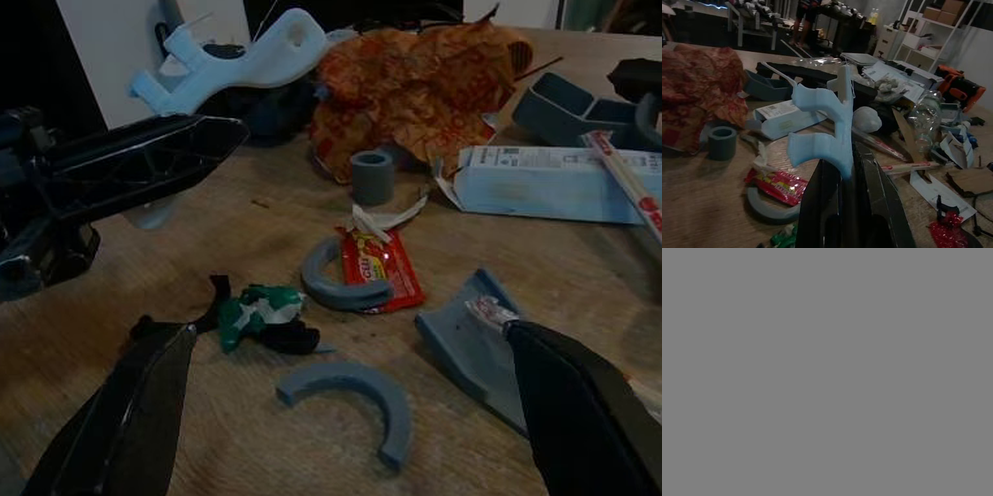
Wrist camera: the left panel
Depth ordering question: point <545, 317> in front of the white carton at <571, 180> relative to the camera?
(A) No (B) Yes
(B)
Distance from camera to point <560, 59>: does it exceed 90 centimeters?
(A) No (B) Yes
(A)
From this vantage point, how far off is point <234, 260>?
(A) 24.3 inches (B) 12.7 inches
(B)
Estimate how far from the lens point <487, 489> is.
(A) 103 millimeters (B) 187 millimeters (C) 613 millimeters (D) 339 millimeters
(B)
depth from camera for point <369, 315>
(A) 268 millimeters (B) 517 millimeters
(A)
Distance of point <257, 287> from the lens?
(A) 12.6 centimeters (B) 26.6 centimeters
(B)
